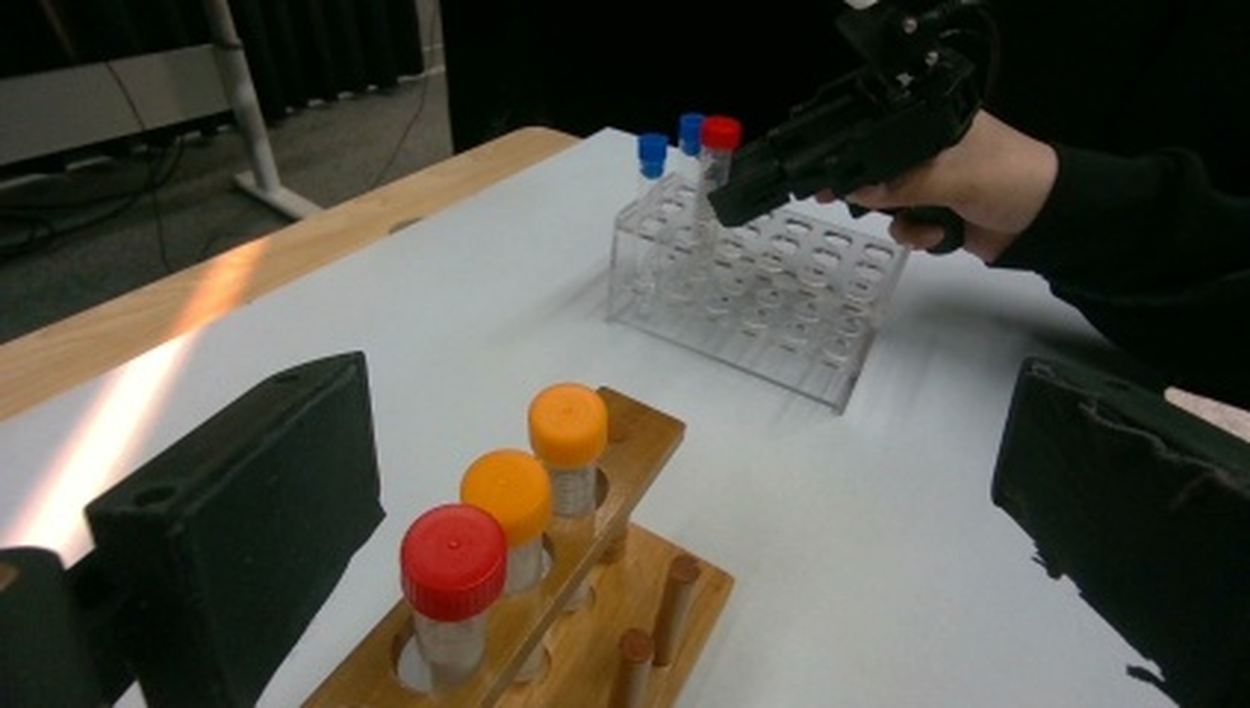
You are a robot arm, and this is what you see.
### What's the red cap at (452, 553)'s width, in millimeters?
20 millimeters

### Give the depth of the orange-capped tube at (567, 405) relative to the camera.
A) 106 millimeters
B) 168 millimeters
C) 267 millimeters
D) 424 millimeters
B) 168 millimeters

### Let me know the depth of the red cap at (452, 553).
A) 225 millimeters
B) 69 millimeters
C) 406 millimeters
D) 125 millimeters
D) 125 millimeters

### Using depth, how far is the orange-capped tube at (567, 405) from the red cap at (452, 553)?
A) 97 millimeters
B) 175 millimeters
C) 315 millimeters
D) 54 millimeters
D) 54 millimeters

